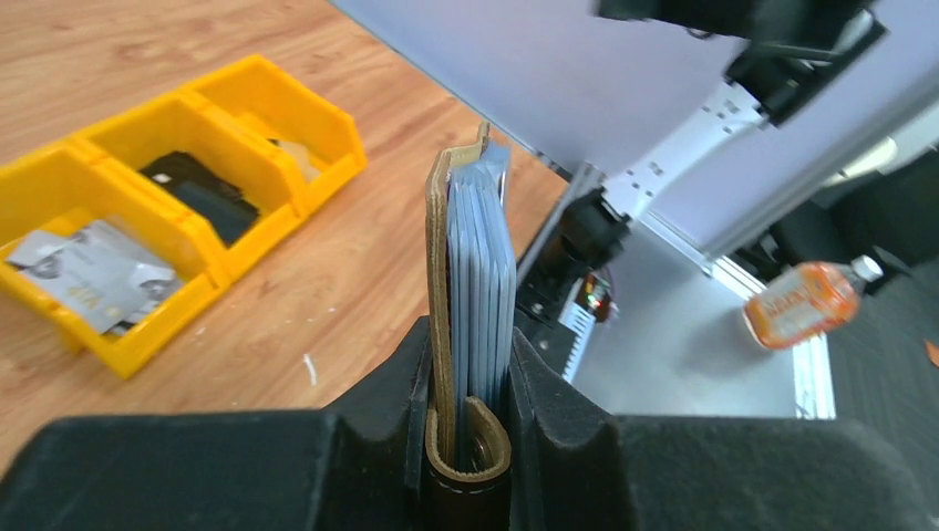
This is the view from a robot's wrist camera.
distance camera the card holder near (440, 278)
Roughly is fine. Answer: 98 millimeters.
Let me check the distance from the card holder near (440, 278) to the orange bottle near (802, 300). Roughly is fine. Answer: 830 millimeters.
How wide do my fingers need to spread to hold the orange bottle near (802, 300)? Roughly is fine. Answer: 109 millimeters.
